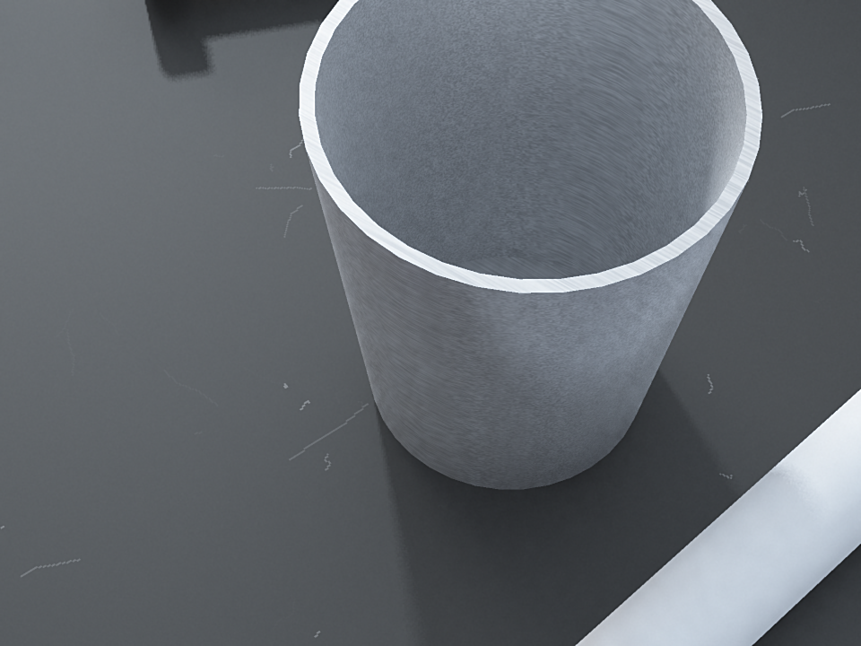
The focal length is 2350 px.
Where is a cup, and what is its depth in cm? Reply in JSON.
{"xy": [523, 194], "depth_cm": 53.7}
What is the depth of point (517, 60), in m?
0.51
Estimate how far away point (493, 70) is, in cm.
50.7
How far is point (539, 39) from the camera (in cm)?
50.0
